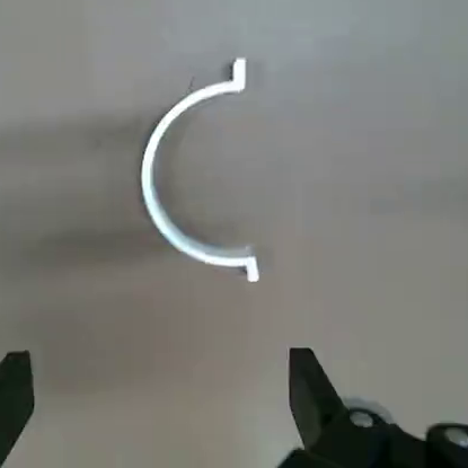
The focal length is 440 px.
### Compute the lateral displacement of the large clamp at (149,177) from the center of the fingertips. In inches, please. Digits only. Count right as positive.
-1.0

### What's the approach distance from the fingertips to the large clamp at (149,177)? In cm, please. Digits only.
22.7

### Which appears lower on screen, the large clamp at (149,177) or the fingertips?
the fingertips

